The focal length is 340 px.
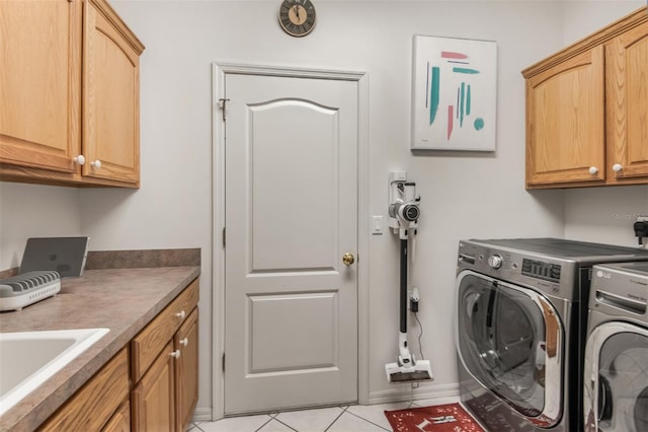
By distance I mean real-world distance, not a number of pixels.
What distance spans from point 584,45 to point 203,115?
2130 millimetres

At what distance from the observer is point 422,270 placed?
219cm

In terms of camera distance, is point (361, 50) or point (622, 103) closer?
point (622, 103)

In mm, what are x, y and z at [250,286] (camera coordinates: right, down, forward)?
(-435, 417, 2002)

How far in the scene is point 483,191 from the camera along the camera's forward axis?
225 cm

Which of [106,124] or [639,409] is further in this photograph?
[106,124]

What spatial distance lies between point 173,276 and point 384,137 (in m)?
1.45

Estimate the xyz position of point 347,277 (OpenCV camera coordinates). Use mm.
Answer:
(148, 381, 2100)

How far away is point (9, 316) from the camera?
1064mm

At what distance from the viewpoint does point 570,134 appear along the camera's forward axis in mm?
1916

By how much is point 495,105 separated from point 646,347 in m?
1.59

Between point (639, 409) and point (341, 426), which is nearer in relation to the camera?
point (639, 409)

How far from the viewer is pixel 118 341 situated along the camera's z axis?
0.91m

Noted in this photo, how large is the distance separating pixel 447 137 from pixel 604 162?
82cm

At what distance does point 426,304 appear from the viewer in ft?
7.20

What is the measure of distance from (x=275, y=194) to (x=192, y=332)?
88 centimetres

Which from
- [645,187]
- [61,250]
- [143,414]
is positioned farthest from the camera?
[645,187]

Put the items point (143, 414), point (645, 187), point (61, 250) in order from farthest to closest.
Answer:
point (645, 187)
point (61, 250)
point (143, 414)

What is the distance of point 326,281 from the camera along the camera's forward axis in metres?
2.07

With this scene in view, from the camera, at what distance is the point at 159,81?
1.93 metres

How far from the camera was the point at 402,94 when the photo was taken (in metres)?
2.15

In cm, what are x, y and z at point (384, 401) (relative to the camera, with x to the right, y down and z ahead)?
(38, 116, 211)

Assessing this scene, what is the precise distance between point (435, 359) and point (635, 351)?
1.18m
